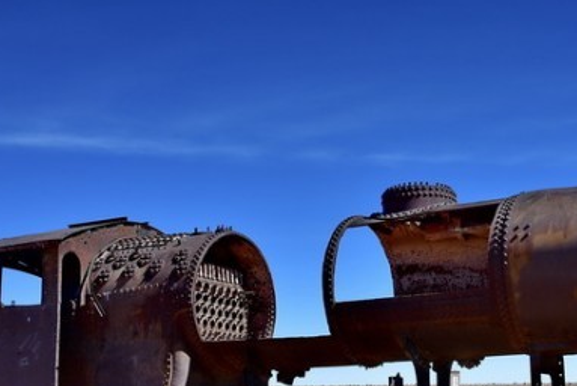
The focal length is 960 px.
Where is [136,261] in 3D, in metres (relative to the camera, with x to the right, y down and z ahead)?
(-2.08, 0.95, 13.47)

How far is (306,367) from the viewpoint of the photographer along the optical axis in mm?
12348

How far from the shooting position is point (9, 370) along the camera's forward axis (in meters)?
13.4

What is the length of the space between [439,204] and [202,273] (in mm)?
3586

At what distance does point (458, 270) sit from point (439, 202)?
2.72 ft

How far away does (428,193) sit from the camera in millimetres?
11217

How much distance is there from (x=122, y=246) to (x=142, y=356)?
2127 millimetres

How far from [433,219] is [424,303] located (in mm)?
1015

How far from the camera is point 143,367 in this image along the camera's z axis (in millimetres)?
12548

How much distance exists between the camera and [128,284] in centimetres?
1314

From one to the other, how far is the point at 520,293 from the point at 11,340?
7300mm

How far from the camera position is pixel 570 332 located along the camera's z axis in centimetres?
953

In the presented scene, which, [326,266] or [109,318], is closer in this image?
[326,266]

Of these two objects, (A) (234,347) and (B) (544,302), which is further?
(A) (234,347)

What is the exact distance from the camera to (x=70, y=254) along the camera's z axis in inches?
536

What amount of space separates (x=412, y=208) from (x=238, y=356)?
3334mm

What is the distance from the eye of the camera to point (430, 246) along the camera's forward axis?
1113 centimetres

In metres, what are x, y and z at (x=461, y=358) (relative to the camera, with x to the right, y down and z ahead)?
(1.93, 1.84, 10.58)

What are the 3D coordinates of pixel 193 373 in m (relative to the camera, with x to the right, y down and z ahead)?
(-1.26, 2.40, 12.87)

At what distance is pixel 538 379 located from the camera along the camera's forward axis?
9.84 metres

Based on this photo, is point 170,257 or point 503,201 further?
point 170,257
